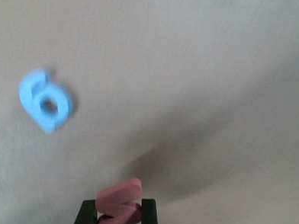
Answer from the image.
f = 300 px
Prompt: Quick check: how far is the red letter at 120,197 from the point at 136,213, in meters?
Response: 0.011 meters

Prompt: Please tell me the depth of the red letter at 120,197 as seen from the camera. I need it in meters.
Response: 0.143 meters

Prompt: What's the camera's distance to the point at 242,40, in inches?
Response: 6.6 inches

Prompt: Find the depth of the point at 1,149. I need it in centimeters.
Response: 18.4 centimeters

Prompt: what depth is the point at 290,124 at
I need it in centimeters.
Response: 17.3 centimeters

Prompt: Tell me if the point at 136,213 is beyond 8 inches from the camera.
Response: no

